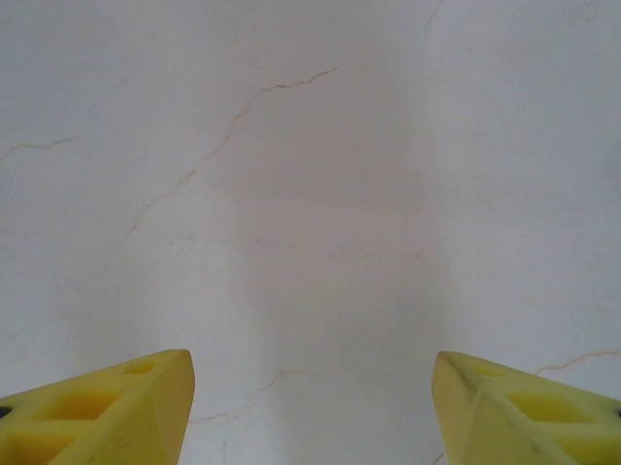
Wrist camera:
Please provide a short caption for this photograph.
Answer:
Two yellow gripper fingers are positioned over an empty, pale, marble-patterned surface.
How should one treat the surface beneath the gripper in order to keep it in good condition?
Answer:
Avoid scratching or striking it.
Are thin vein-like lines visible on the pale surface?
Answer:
Yes, several are visible.
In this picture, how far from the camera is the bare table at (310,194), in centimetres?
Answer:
27.1
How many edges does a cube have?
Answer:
A cube has twelve edges.
